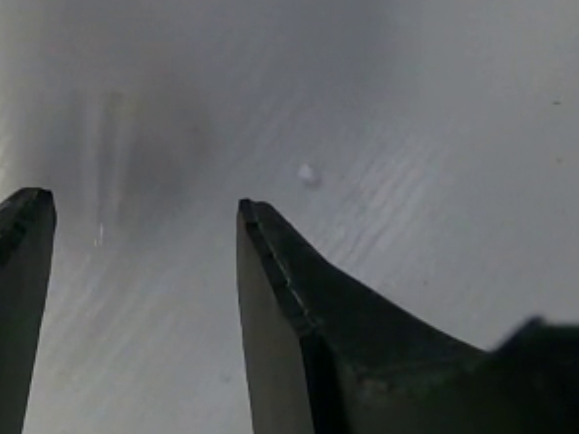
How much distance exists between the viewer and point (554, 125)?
18.5cm

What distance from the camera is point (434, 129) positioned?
17.9 cm

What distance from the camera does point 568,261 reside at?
0.199 meters

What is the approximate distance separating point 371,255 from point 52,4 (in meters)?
0.093

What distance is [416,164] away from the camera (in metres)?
0.182

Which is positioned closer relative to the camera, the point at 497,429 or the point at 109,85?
the point at 497,429

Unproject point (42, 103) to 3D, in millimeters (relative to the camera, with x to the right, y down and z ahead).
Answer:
(-53, -24, 160)

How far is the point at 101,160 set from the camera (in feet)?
0.548

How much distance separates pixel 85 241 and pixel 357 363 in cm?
11.3

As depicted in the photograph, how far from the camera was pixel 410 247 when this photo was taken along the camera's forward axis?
0.190 metres

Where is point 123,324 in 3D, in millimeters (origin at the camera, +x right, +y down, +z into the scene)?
(-39, 25, 183)

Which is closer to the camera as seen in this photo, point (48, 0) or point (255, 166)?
point (48, 0)

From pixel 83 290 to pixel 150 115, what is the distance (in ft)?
0.147

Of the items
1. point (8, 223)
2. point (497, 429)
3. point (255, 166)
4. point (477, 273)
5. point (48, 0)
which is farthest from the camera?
point (477, 273)

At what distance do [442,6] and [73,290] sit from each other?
10.4 cm

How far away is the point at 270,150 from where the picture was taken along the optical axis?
17.4cm

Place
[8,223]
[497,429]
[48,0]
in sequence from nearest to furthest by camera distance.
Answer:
[497,429] < [8,223] < [48,0]

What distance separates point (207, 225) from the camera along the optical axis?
0.583 feet

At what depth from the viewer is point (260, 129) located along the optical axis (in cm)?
17.1

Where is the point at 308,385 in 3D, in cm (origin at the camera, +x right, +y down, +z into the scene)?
(0.1, 1.5, 7.4)

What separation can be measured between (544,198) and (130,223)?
9.6cm

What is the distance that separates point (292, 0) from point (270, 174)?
1.53 inches

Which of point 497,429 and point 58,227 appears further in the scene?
point 58,227
